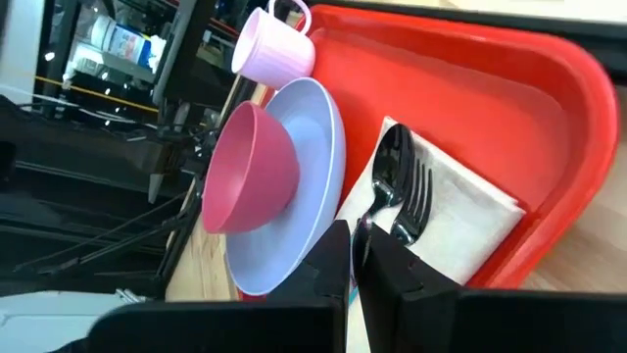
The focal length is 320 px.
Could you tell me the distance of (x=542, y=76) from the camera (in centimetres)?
17.5

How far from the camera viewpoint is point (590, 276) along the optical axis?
144 mm

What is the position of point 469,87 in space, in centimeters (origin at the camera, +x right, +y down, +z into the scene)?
(10.7, -6.4, 22.4)

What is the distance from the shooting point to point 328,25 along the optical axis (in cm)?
42.5

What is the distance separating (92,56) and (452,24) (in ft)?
11.124

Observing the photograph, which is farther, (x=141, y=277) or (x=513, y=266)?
(x=141, y=277)

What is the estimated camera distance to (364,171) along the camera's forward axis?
0.899 feet

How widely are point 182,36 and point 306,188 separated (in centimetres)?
71.0

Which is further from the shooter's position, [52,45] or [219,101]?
[52,45]

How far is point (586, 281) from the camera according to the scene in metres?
0.145

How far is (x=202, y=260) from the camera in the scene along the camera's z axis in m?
0.623

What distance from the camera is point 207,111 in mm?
978

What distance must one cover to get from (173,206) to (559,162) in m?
0.834

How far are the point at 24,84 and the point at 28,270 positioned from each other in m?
2.828

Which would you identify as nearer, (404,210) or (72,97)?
(404,210)

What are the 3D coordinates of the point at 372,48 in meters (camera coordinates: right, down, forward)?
(0.058, -0.137, 0.337)

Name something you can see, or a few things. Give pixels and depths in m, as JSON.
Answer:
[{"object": "pink mug", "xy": [276, 45], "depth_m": 0.393}]

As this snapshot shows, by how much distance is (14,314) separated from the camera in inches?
82.20
